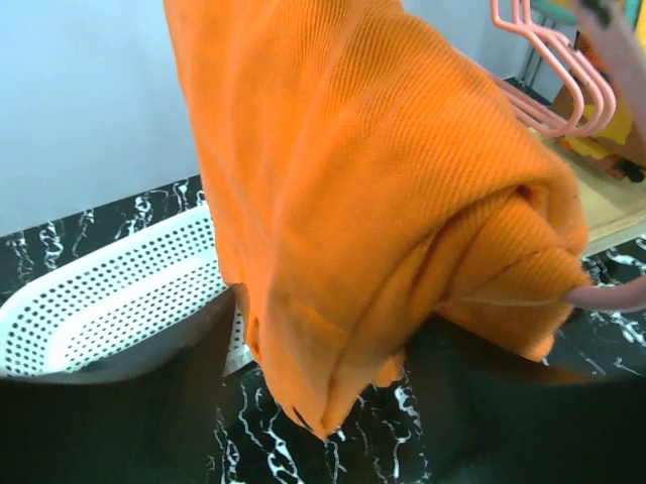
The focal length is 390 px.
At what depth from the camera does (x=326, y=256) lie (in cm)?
10.7

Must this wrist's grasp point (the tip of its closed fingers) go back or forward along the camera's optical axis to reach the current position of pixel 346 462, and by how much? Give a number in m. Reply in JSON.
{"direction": "forward", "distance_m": 0.286}

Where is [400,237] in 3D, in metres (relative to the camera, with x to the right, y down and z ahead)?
(0.018, -0.002, 0.095)

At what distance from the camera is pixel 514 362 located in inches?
3.10

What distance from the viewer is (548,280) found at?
0.297 feet

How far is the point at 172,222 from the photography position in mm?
555

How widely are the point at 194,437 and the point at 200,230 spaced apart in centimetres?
52.9

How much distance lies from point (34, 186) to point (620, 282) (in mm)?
901

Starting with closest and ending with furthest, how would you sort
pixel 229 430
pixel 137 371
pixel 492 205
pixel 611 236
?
pixel 137 371
pixel 492 205
pixel 229 430
pixel 611 236

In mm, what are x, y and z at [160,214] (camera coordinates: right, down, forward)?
(-285, -55, 683)

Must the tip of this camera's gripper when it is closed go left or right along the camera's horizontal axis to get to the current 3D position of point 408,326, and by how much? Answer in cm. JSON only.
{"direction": "right", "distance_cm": 2.5}

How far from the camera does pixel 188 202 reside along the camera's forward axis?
0.698 m

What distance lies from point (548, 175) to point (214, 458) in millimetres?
107

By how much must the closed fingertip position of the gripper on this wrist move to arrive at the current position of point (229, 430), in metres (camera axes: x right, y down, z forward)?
(-0.110, 0.199, 0.314)

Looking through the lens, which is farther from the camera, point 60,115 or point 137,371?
point 60,115

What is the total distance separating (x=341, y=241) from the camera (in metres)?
0.104

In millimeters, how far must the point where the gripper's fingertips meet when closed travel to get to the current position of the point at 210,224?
469

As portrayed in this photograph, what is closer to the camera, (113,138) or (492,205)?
(492,205)

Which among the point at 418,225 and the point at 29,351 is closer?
the point at 418,225

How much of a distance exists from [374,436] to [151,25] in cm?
59.8

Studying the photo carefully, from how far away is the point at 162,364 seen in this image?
75mm

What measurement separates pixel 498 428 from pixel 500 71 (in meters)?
0.947

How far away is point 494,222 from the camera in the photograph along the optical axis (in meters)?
0.090

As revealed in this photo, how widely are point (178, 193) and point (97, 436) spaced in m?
0.712

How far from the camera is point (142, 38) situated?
1.752 ft

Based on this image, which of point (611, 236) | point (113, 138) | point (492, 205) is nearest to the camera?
point (492, 205)

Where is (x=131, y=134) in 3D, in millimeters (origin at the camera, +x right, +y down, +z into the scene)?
(-311, -180, 631)
